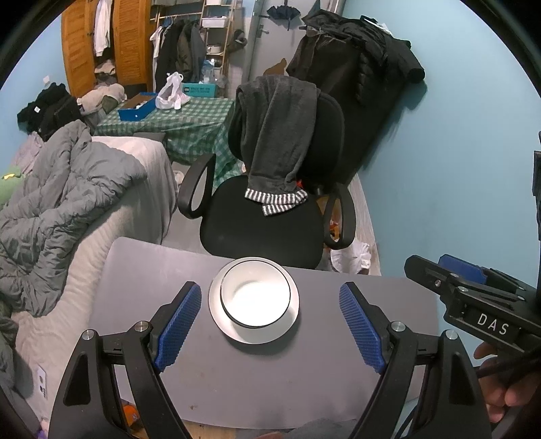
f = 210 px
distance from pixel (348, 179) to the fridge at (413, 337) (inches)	Not in the image
depth at pixel (338, 74) (inches)	25.7
depth to the grey garment at (277, 134) (inches)	28.1
bed (x, y)	(101, 216)
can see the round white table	No
